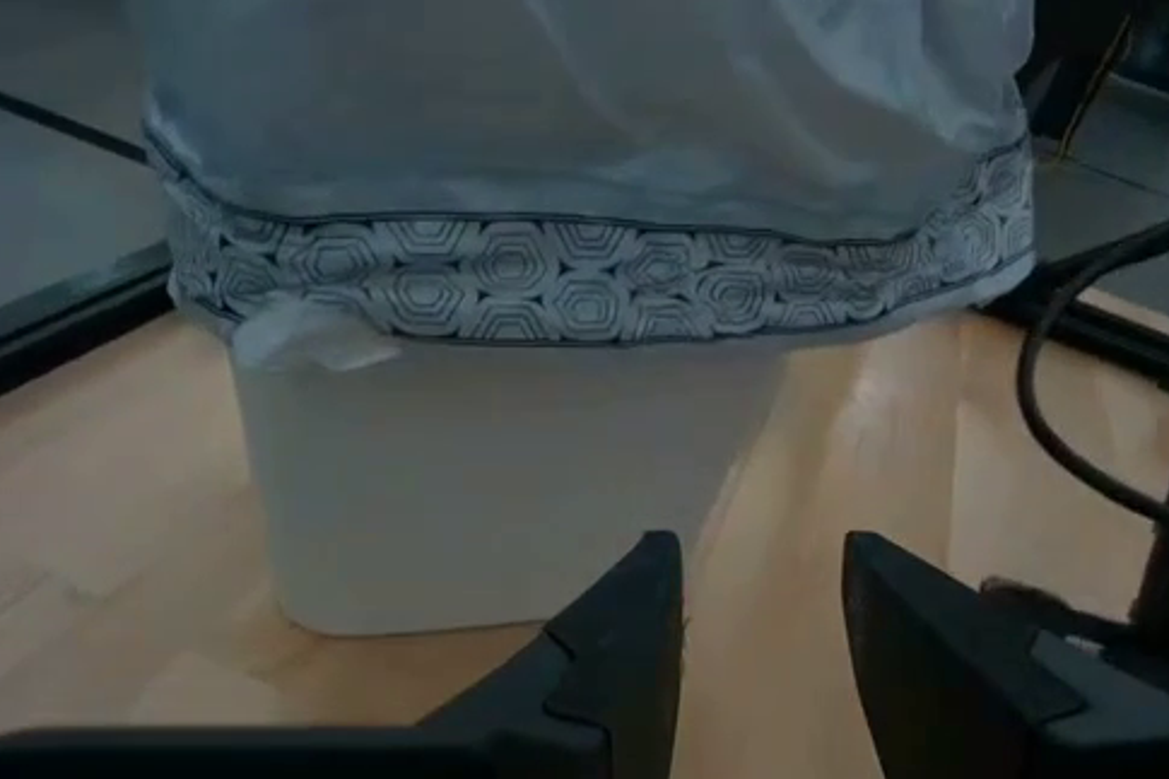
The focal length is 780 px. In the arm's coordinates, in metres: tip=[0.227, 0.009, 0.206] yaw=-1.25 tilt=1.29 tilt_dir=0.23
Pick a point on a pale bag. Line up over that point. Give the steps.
Pale bag: at (574, 102)
Spot straight below the gripper: below the picture
Gap right in the picture ≈ -0.047 m
Gap up in the picture ≈ 0.116 m
Picture right, in the arm's axes = (cos(yaw), sin(yaw)) = (cos(-1.25), sin(-1.25)) = (0.315, -0.949)
Picture up, in the arm's axes = (-sin(yaw), cos(yaw)) = (0.949, 0.315)
Move = gap right · picture right + gap up · picture up = -0.047 · (0.315, -0.949) + 0.116 · (0.949, 0.315) = (0.095, 0.081) m
New position = tip + move = (0.227, 0.009) + (0.095, 0.081) = (0.322, 0.090) m
Length of the move = √(0.095² + 0.081²) = 0.125 m
Lined up to begin with (within 0.02 m)? 0.125 ≥ 0.02, so no
